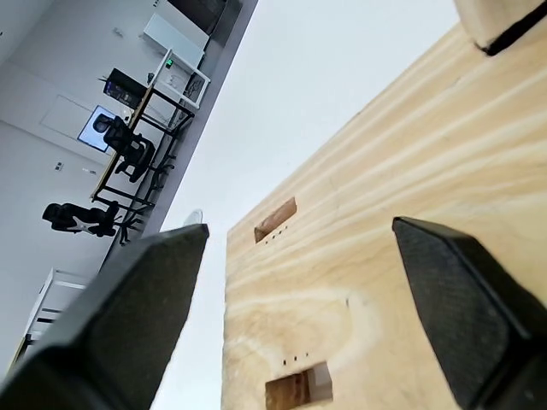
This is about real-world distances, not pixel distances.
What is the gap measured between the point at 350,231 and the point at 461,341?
75 millimetres

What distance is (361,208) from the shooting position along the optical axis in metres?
0.133

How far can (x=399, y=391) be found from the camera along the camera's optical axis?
0.091 meters

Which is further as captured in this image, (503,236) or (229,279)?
(229,279)

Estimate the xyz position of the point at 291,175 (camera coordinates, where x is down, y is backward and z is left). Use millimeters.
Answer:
(-34, -204, -4)

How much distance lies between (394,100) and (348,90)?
0.078 metres

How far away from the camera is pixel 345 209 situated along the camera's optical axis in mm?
141

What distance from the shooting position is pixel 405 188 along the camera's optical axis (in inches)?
4.65

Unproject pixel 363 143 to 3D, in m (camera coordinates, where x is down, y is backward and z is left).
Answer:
(-0.043, -0.150, -0.044)

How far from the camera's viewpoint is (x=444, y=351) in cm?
6.8

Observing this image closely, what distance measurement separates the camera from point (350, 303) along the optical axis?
118 millimetres

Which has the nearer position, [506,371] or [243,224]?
[506,371]

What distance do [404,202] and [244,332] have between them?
0.414 feet

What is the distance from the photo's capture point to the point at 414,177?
0.383 feet

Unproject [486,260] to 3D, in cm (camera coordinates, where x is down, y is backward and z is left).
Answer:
(1.0, -6.1, -4.7)

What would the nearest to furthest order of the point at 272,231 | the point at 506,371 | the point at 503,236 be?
1. the point at 506,371
2. the point at 503,236
3. the point at 272,231

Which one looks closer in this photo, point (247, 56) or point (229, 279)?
point (229, 279)

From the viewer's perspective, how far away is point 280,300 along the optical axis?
6.06 inches

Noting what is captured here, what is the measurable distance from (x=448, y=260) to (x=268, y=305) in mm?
117

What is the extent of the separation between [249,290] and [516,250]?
14.7 cm

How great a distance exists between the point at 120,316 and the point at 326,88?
9.51 inches

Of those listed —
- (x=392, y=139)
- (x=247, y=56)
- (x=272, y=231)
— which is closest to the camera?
(x=392, y=139)

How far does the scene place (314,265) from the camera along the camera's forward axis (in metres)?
0.144
